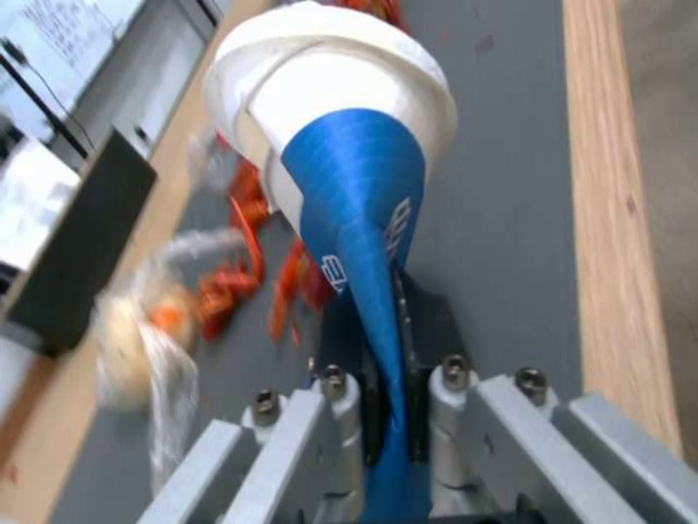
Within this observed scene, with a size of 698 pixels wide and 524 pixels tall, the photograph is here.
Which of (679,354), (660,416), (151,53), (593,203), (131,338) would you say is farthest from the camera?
(151,53)

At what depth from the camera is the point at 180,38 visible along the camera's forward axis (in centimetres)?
285.0

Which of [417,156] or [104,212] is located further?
[104,212]

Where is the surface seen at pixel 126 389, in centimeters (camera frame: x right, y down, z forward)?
(-15.6, 6.6, 24.7)

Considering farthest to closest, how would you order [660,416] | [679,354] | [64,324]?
[679,354], [64,324], [660,416]

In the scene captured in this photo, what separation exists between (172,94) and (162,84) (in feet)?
0.282

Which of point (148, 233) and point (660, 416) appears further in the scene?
point (148, 233)

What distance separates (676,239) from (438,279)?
99.6cm

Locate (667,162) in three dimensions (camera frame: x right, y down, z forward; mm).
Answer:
(837, -202, 919)

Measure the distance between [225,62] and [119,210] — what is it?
0.453 meters

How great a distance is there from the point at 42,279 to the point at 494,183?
1.591 ft

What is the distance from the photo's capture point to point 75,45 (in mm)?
2031

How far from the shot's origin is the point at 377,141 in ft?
0.398

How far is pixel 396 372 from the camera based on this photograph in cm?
10.2

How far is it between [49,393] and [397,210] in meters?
0.503

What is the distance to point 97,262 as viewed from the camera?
1.489 feet

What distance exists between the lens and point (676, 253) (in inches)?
32.47

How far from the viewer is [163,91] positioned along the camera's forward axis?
2.689 m

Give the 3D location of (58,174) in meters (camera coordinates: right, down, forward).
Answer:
(-0.390, -0.092, 0.470)

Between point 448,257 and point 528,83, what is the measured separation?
8.7cm

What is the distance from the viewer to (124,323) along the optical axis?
0.817ft

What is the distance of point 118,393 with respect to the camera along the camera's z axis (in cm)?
24.8

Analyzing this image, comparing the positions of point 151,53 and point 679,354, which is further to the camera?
point 151,53
